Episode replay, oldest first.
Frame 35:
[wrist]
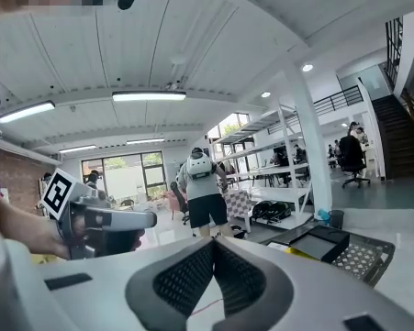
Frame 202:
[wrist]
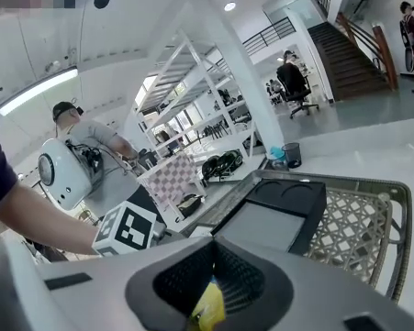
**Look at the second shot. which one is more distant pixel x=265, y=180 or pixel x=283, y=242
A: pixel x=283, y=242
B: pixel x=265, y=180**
B

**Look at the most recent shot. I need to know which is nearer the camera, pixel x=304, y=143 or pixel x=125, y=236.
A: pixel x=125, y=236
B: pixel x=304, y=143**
A

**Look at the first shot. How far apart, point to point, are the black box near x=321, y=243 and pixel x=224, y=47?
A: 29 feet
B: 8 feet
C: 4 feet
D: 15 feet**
B

